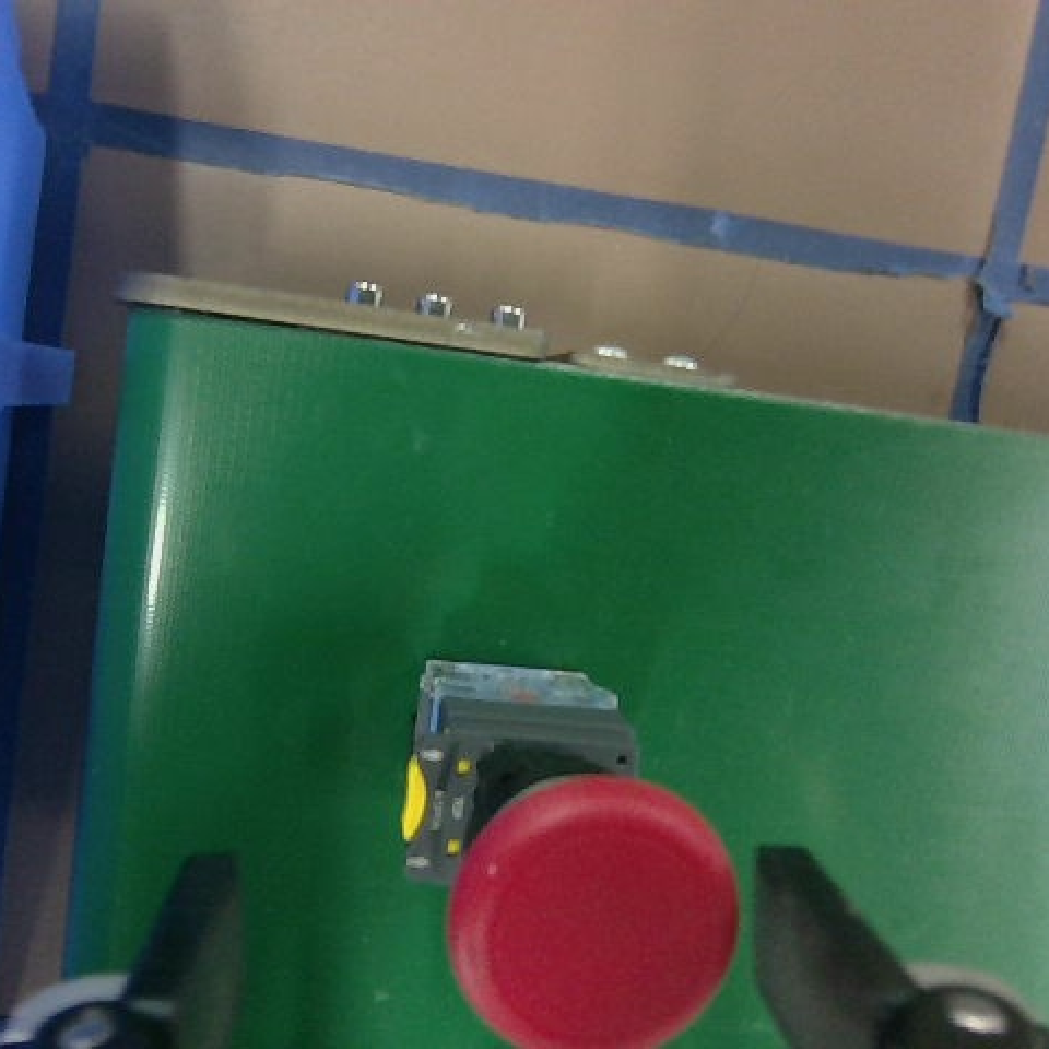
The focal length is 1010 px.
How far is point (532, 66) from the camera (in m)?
0.254
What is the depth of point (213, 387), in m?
0.187
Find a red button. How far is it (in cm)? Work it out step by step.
Pixel: (593, 901)
Edges: (451, 912), (737, 912)
Size in the image = 737 - 451 = 286 px
Physical size ≈ 4.1 cm
Distance = focal length × physical size / size in the image = 1010 × 4.1 / 286 = 14.5 cm
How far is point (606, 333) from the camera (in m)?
0.265
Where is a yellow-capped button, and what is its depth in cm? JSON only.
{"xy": [414, 809], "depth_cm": 18.4}
